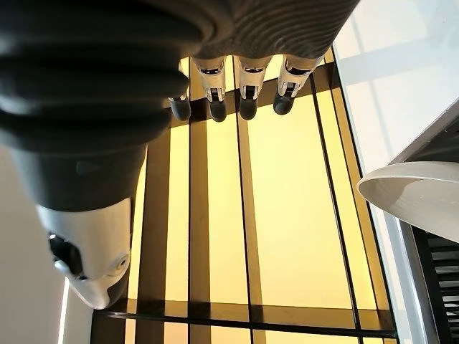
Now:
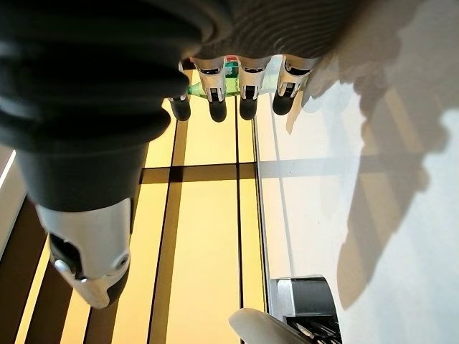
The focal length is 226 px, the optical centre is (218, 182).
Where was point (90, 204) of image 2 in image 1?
on the gripper
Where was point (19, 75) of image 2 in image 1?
on the gripper
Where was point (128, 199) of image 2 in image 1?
on the gripper
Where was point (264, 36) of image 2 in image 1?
on the gripper
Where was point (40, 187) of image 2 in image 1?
on the gripper
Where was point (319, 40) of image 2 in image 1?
on the gripper
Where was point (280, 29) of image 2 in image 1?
on the gripper
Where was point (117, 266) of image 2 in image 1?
on the gripper
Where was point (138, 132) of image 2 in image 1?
on the gripper
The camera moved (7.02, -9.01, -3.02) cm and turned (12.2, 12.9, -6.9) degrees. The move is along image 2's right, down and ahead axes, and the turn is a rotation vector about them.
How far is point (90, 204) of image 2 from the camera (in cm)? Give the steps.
Match in image 1: it moves with the camera, so can't triangulate
Depth: about 6.6 cm
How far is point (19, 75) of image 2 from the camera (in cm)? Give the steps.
Match in image 1: it moves with the camera, so can't triangulate
Depth: about 4.7 cm
